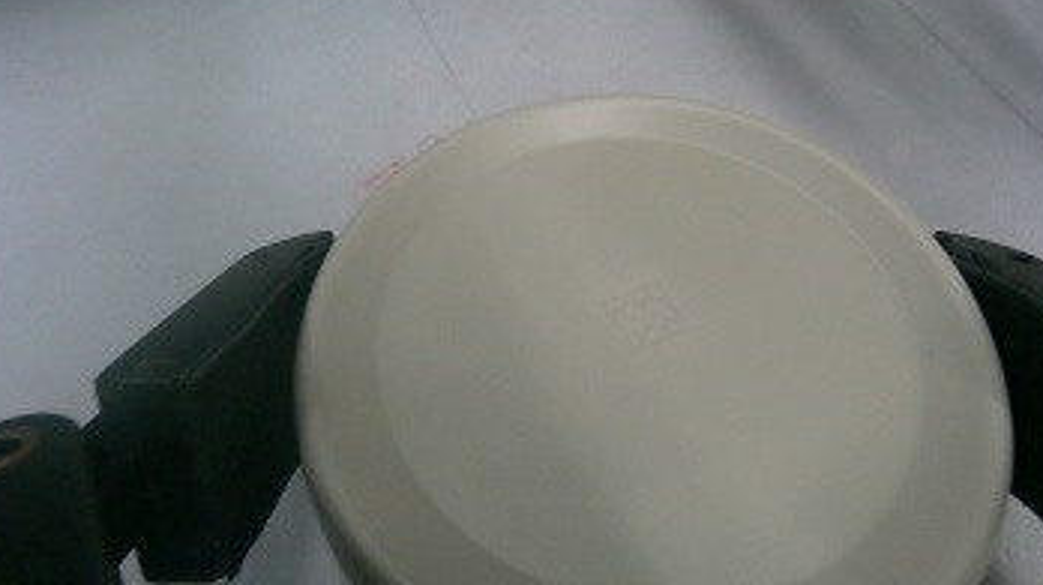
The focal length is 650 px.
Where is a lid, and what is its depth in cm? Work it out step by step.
Location: (651, 376)
Edge pixels: (304, 342), (987, 342)
Apparent size = 987 − 304 = 683 px
Physical size ≈ 7.6 cm
Distance = focal length × physical size ÷ apparent size = 650 × 7.6 ÷ 683 = 7.2 cm
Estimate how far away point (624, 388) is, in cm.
7.0
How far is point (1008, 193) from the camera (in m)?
0.113
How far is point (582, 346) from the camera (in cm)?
7.2
